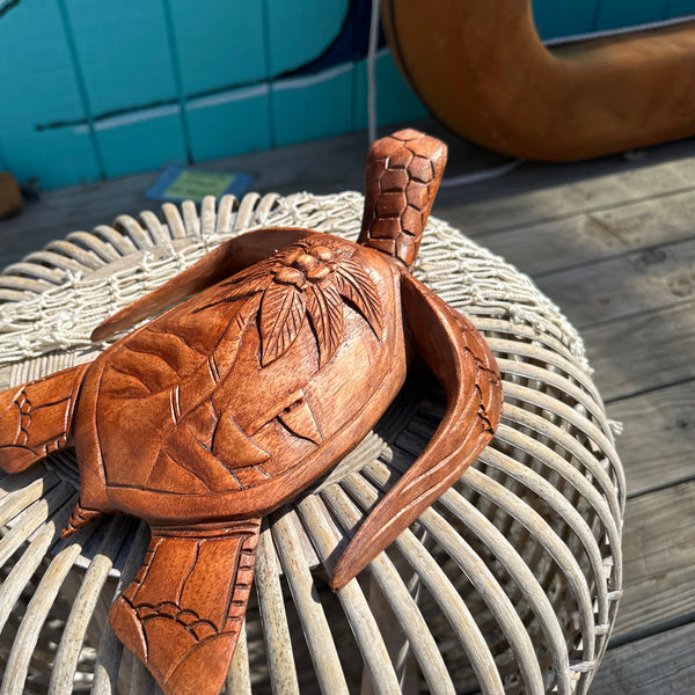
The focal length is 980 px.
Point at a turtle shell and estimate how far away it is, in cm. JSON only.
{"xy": [243, 386], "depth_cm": 55.1}
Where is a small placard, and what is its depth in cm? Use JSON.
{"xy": [196, 184], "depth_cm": 119.1}
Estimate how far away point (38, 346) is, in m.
0.686
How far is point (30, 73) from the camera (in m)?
1.125
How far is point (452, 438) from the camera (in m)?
0.550
